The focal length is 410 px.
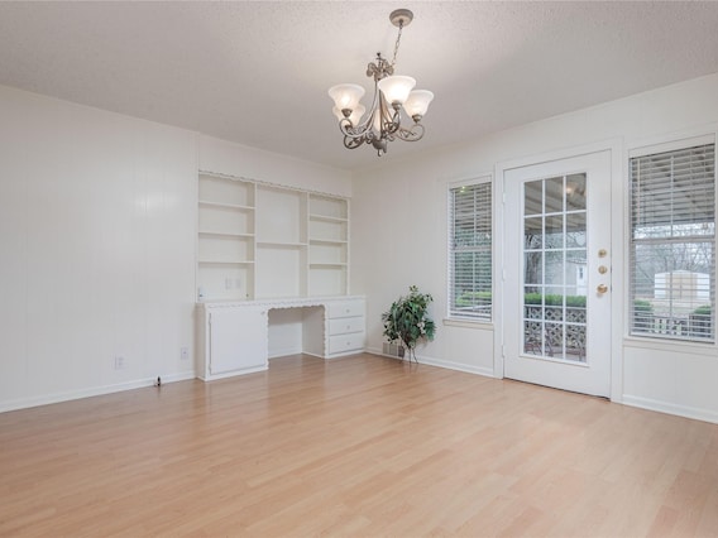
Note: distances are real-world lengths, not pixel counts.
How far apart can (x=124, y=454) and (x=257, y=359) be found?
2.17 metres

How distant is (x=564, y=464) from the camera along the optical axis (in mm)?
2420

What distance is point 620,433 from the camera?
287 cm

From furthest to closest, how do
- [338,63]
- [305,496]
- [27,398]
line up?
[27,398] → [338,63] → [305,496]

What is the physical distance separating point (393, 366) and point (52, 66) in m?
4.23

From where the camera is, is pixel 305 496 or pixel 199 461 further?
pixel 199 461

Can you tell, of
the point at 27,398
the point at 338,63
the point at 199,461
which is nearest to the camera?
the point at 199,461

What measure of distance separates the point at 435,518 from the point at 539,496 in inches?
22.7

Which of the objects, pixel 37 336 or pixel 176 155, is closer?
pixel 37 336

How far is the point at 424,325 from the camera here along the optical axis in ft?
16.3

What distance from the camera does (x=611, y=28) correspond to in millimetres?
2537

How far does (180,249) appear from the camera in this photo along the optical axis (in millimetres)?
4426

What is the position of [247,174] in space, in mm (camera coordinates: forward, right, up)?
(5036, -1359, 1144)

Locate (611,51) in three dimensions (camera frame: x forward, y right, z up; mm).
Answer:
(2800, 1714, 1481)

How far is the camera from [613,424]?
304 centimetres

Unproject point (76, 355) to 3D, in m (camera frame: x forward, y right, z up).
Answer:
(3.76, -2.55, -0.78)

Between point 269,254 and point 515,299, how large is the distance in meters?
3.12

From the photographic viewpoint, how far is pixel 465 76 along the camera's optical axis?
10.4 feet

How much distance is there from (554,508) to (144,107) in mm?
4350

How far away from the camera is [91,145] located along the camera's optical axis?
3.85 m

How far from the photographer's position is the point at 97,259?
3.88 meters

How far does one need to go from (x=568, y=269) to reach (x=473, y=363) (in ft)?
4.76
